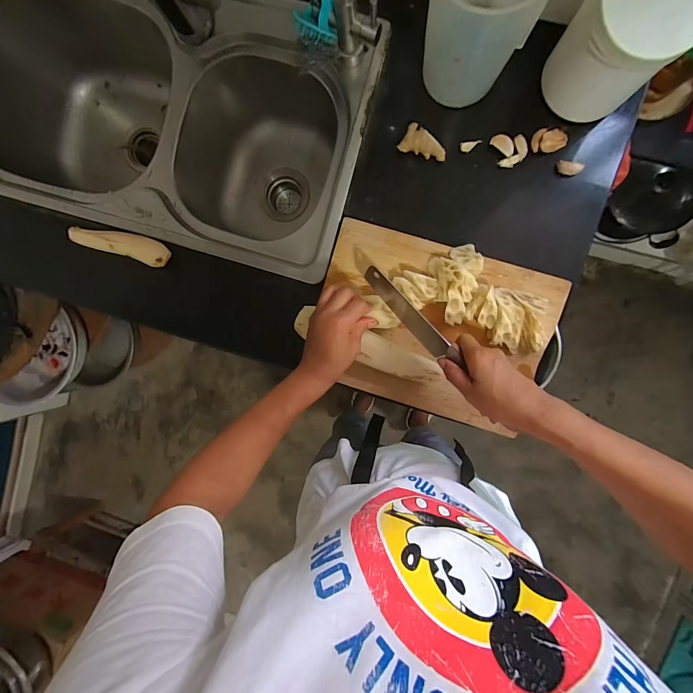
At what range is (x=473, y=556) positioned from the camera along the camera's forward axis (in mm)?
228

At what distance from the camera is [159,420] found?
1362 mm

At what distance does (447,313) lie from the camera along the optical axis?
0.444 meters

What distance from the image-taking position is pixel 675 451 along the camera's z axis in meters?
1.209

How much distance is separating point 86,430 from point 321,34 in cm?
165.6

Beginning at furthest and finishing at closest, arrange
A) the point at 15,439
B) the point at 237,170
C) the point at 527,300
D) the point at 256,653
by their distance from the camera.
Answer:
1. the point at 15,439
2. the point at 237,170
3. the point at 527,300
4. the point at 256,653

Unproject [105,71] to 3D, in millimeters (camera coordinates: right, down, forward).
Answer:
(-492, -561, 652)

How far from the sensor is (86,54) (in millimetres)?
617

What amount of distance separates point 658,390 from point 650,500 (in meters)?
1.317

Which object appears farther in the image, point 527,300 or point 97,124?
point 97,124

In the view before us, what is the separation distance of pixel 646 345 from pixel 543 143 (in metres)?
1.186

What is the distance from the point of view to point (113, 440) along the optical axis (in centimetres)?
140.6

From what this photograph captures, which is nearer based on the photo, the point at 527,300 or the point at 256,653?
the point at 256,653

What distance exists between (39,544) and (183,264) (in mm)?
1352

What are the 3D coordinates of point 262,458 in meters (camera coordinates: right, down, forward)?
(-0.096, 0.127, 0.364)

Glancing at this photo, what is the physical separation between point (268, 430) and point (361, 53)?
52.4cm

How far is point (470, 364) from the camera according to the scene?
1.171 feet

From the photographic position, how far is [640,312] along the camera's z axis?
3.890ft

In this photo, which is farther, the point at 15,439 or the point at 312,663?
the point at 15,439

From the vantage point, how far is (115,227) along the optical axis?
0.507 metres

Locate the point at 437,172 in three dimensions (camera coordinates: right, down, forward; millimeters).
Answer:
(133, -254, 466)

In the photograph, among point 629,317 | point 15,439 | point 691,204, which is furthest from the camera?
point 15,439

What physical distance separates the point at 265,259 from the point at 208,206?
0.196m
